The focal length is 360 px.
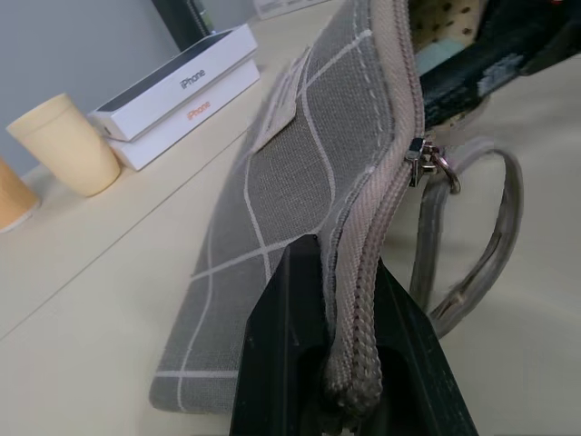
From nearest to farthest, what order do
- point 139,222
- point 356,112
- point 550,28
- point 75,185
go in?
point 356,112
point 550,28
point 139,222
point 75,185

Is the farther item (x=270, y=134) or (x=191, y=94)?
(x=191, y=94)

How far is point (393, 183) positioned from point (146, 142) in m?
0.33

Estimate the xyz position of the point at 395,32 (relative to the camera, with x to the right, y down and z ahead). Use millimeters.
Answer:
(24, -42, 80)

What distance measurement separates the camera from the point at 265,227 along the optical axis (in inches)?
5.10

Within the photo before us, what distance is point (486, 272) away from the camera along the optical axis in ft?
0.35

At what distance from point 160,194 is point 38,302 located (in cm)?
11.5

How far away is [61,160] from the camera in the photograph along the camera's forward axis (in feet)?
1.09

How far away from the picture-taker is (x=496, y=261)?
10.7 centimetres

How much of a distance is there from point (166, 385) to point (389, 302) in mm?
109

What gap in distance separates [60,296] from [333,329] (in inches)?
9.64

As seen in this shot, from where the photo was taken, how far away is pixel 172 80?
0.35 meters

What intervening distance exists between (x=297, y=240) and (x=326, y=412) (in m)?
0.04

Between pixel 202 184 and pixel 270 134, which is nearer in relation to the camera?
pixel 270 134

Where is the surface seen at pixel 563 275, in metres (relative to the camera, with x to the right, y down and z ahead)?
(0.081, 0.017, 0.105)

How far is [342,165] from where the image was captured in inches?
3.77

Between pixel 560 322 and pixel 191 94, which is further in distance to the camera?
pixel 191 94

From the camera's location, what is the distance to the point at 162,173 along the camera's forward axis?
32.7 centimetres

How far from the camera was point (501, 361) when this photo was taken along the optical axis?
0.319ft

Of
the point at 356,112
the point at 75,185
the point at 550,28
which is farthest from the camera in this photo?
the point at 75,185

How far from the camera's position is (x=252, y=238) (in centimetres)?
13.6

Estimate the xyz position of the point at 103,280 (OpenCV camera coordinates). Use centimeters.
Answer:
(-12.4, 4.0, 23.5)

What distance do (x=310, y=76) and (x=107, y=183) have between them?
1.021 ft
